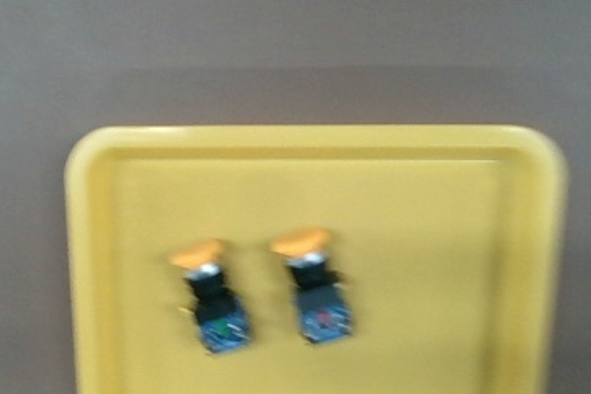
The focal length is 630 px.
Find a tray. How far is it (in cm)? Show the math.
Pixel: (471, 358)
Opposite edges: (72, 308), (554, 308)
Apparent size = 554 − 72 = 482 px
True size ≈ 33.8 cm
Depth = focal length × true size ÷ apparent size = 630 × 33.8 ÷ 482 = 44.2 cm
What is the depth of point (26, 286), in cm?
48.4
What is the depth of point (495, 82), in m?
0.428
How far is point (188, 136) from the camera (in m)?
0.427
